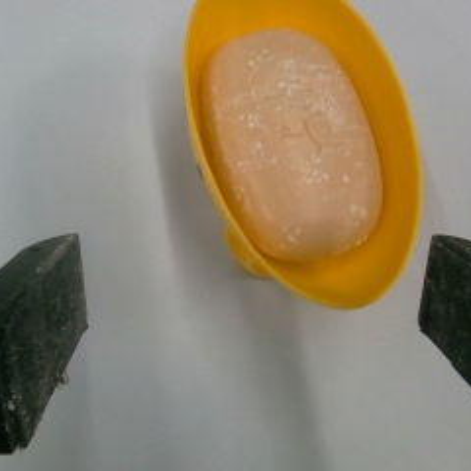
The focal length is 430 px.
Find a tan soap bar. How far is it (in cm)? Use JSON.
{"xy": [291, 136], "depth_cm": 13.8}
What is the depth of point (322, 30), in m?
0.161
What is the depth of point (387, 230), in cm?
14.0
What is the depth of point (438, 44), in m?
0.219
